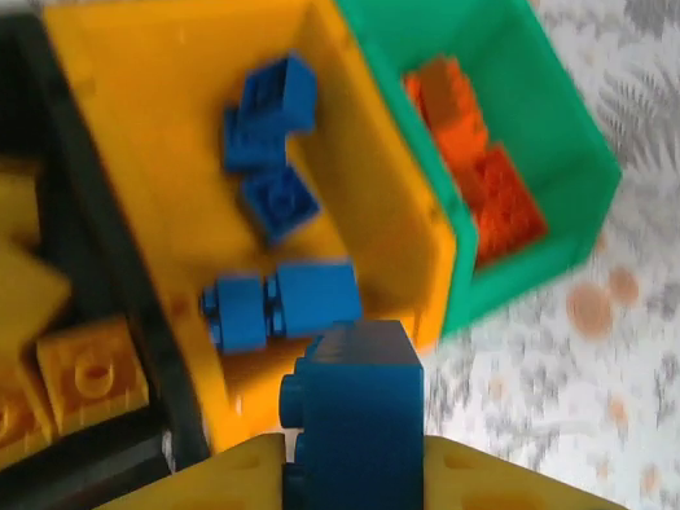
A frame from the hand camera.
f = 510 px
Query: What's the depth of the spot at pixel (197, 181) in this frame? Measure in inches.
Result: 10.5 inches
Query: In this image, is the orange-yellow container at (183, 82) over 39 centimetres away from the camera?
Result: No
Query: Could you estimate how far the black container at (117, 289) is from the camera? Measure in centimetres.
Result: 18.2 centimetres
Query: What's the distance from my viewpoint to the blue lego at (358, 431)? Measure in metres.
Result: 0.078 metres
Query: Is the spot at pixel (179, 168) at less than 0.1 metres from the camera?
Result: No
